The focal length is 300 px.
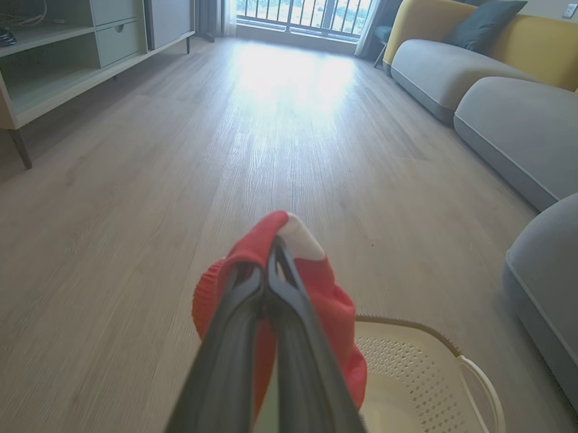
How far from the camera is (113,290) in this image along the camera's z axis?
0.63 meters

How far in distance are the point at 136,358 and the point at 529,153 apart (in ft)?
4.79

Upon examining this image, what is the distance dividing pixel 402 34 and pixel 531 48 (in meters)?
1.05

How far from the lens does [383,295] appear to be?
0.74 m

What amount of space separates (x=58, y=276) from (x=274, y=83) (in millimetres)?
1802

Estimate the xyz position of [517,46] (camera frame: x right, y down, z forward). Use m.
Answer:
(1.509, -1.130, 1.928)

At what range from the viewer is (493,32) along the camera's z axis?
2.09m

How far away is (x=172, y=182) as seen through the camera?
3.132 ft

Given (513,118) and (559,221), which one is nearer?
(559,221)

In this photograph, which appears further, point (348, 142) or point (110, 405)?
point (348, 142)

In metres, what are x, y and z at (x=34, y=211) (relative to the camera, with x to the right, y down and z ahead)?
(-0.705, -0.014, 0.761)

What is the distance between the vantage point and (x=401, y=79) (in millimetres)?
2368

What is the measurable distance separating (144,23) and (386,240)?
5.157 ft

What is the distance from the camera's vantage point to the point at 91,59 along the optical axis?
1122 millimetres

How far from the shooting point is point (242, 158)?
115.1cm

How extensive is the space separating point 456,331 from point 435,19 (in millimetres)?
2717

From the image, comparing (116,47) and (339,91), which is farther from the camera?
(339,91)

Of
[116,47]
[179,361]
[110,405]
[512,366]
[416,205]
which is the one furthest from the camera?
[116,47]

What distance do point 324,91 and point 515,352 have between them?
6.008 ft

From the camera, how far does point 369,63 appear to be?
3102mm

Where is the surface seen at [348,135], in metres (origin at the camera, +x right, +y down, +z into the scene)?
(0.295, -0.414, 1.494)

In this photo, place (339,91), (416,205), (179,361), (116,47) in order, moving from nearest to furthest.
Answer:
(179,361) < (416,205) < (116,47) < (339,91)

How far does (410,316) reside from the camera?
696 mm
